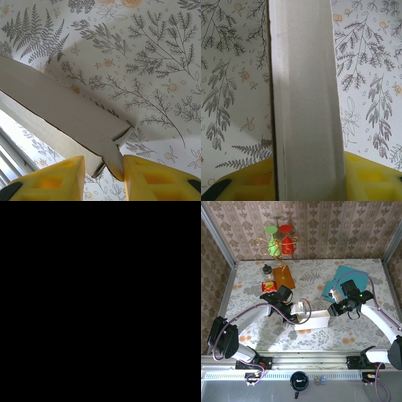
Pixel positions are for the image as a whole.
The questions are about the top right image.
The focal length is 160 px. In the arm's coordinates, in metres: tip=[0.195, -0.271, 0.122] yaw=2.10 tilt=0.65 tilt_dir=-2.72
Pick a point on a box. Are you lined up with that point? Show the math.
Box: at (302, 100)
Going straight down, the gripper lands at: (315, 160)
Gap right in the image ≈ -0.007 m
Gap up in the image ≈ 0.028 m
Image right, in the arm's axes = (cos(yaw), sin(yaw)) = (cos(2.10), sin(2.10)) = (-0.505, 0.863)
Image up, in the arm's axes = (-sin(yaw), cos(yaw)) = (-0.863, -0.505)
Move = gap right × image right + gap up × image up = -0.007 × (-0.505, 0.863) + 0.028 × (-0.863, -0.505) = (-0.021, -0.020) m
Goal = tip + move = (0.195, -0.271) + (-0.021, -0.020) = (0.174, -0.291) m
Distance to move = √((-0.021)² + (-0.020)²) = 0.029 m
Lined up (within 0.02 m)? 0.029 ≥ 0.02, so no
